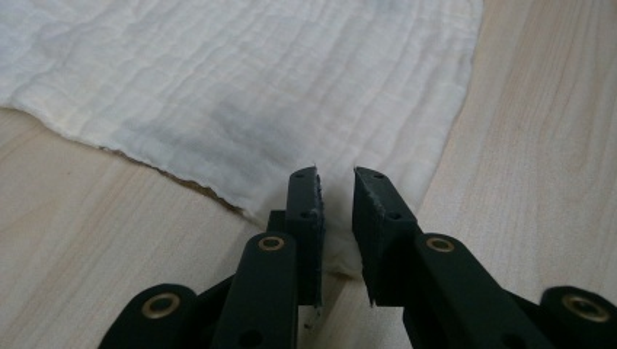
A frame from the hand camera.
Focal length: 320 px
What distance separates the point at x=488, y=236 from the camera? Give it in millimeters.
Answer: 114 mm
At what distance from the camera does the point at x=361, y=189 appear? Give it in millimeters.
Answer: 87 mm
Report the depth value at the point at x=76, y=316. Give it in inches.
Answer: 3.9 in
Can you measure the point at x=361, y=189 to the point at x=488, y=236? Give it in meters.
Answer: 0.060 m
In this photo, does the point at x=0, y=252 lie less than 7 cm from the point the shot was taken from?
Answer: no
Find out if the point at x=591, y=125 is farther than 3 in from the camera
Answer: yes
